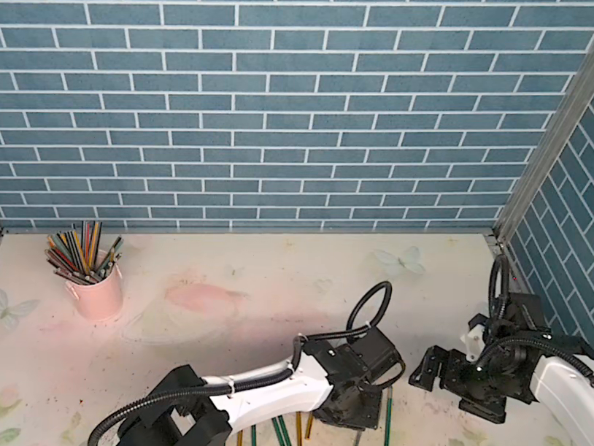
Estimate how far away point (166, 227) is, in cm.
127.0
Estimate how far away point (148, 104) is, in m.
1.02
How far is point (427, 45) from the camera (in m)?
0.94
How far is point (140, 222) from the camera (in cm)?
126.1
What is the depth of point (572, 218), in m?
1.04
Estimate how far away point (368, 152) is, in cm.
111.3
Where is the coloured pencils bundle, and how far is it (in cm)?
(74, 252), 100.0 cm
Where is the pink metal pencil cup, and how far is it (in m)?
(101, 300), 1.024 m
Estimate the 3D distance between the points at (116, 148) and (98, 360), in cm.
43.0
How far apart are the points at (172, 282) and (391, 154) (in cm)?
53.0
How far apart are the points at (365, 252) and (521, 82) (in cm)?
43.8
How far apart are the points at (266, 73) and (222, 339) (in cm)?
50.5
